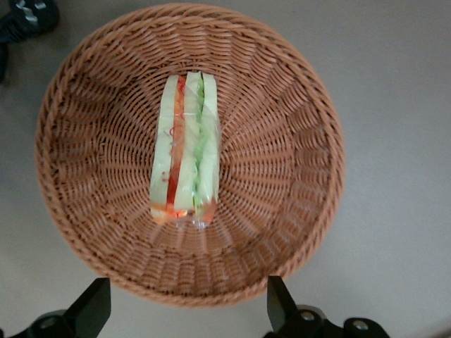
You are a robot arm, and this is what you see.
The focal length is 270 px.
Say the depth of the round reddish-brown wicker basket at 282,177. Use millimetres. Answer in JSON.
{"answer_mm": 301}
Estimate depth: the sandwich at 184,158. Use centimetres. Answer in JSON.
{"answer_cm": 24.2}
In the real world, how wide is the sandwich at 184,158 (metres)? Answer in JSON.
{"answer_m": 0.058}
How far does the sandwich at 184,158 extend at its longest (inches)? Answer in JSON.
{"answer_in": 5.4}
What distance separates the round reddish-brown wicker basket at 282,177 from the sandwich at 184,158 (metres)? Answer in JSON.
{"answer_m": 0.115}
